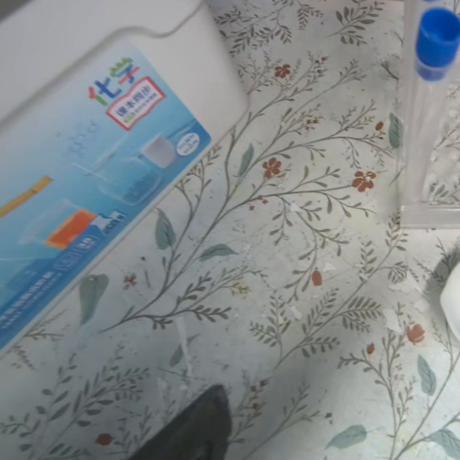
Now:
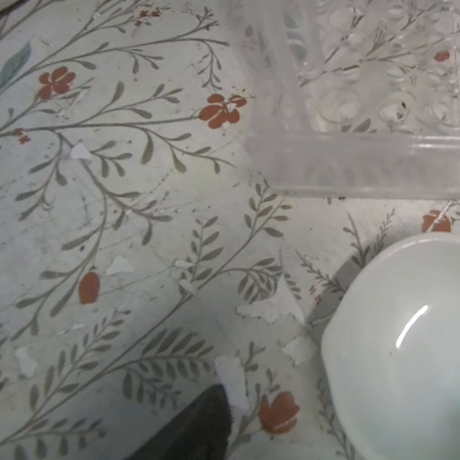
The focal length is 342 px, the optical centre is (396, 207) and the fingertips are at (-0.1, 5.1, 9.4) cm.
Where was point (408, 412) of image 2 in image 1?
out of view
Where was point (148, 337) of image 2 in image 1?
[349, 301]
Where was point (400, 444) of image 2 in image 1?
out of view
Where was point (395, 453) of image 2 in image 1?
out of view
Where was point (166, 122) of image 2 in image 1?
[335, 189]
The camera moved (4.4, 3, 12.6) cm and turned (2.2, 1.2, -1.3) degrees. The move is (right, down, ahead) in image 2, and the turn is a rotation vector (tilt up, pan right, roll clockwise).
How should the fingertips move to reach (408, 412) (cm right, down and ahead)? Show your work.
In image 1: out of view, so can't triangulate
Estimated depth ≈ 10.6 cm
Right of the camera ≈ 0.4 cm
Down from the camera ≈ 5.9 cm
Offset = (right, down, depth) - fingertips = (0.4, 5.9, 10.6) - (-0.1, 5.1, 9.4) = (0.5, 0.8, 1.2) cm
Would the fingertips close on that exact spot? maybe
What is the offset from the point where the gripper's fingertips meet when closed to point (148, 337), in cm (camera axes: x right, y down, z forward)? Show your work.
In image 1: (349, 301)
Lens distortion: small
Corrected for the turn = (349, 301) rotated by (-2.2, -1.2, 1.3) degrees = (339, 314)
Shift in x = 339 - 148 = 191 px
Pixels from centre = 339 - 396 = -57 px
Depth = (focal length × move right - pixels from centre × move ahead) / shift = (342 × 4.4 - (-57) × 12.6) / 191 = (1504.8 - (-718.2)) / 191 = 2223 / 191 = 11.6 cm
Right of the camera ≈ -8.5 cm
Down from the camera ≈ 4.1 cm
Offset = (right, down, depth) - fingertips = (-8.5, 4.1, 11.6) - (-0.1, 5.1, 9.4) = (-8.4, -1.0, 2.2) cm
Would the fingertips close on that exact spot? no
